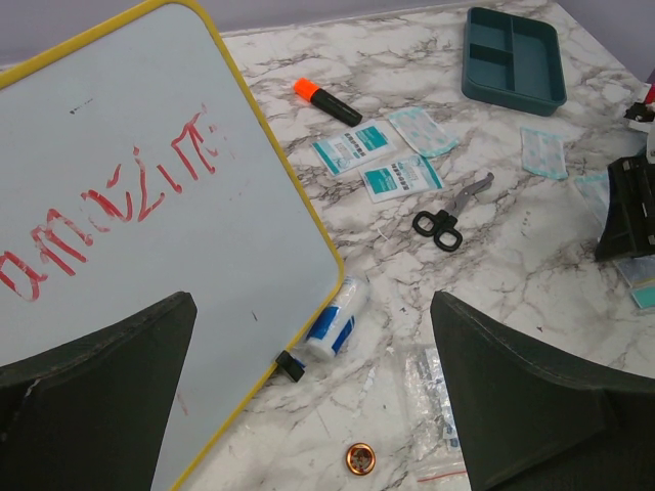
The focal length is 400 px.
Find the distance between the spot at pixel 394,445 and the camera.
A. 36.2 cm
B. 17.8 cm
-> A
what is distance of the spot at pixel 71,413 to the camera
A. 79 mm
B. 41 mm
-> A
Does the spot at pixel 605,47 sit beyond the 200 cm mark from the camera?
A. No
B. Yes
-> A
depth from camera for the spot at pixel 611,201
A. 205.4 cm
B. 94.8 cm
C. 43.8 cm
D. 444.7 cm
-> C
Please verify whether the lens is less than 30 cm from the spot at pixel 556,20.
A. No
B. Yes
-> A
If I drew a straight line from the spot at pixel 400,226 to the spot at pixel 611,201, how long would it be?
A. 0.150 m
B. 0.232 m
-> B
